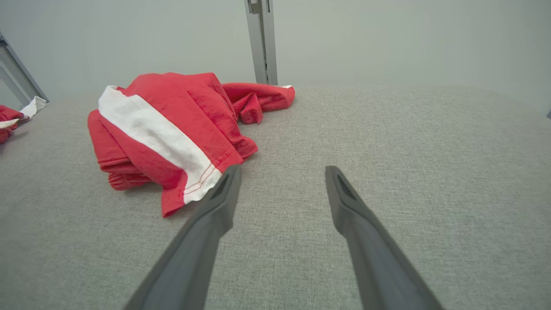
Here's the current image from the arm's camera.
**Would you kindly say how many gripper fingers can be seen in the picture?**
There are two gripper fingers.

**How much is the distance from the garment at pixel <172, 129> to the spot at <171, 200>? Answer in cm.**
Straight line: 6 cm.

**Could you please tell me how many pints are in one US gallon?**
Eight pints

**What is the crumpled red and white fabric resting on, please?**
A grey, textured surface

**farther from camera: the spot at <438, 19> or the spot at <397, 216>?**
The spot at <438, 19> is further away.

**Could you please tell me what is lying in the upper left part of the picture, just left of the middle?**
It is a crumpled red cloth item with a white band.

